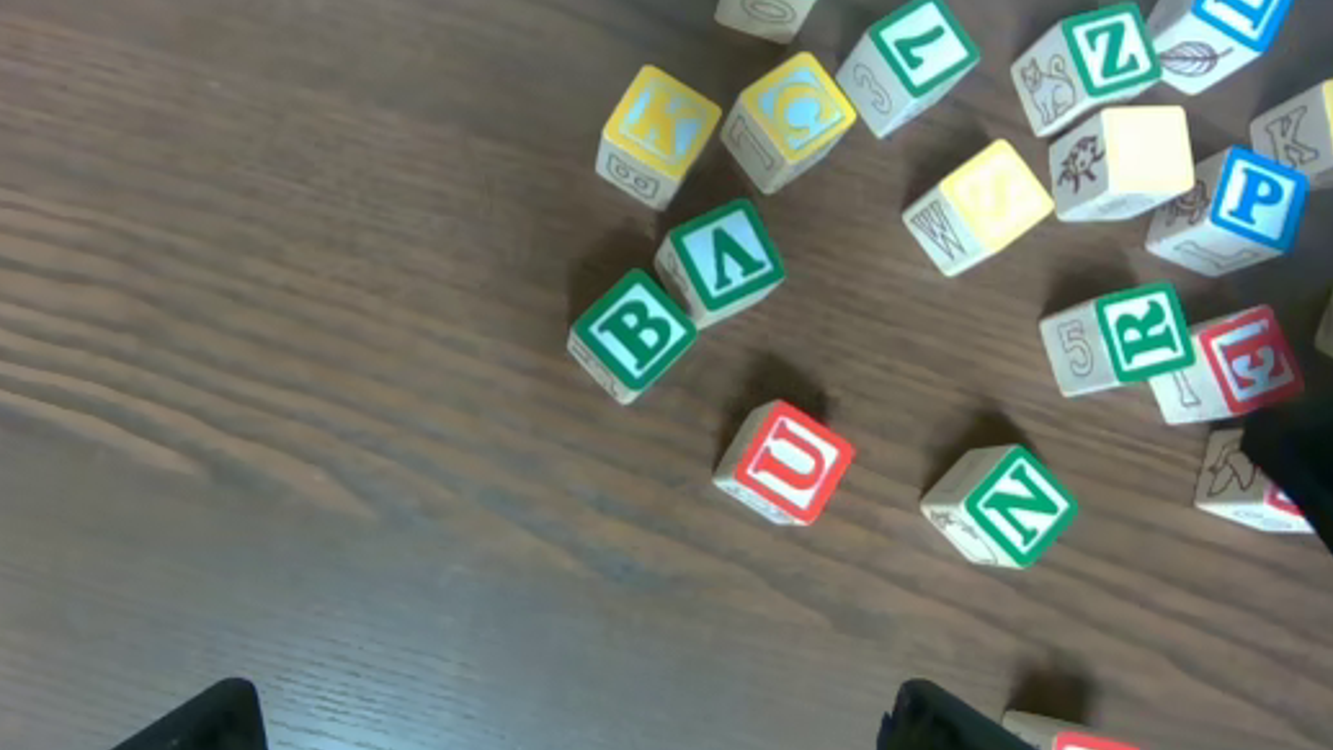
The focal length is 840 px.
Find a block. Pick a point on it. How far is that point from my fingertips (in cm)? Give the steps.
Where the fingertips would meet: pixel (560, 730), depth ≈ 9.5 cm
Block: pixel (656, 135), depth ≈ 27.3 cm
Forward = object depth − fingertip depth = 27.3 − 9.5 = 17.8 cm
Right of the fingertips ≈ 3.0 cm
Down from the fingertips ≈ -13.1 cm
Distance = √(forward² + right² + down²) = √(17.8² + 3.0² + (-13.1)²) = 22.3 cm
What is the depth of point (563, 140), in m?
0.303
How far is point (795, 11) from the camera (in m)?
0.289
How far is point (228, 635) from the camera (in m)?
0.280
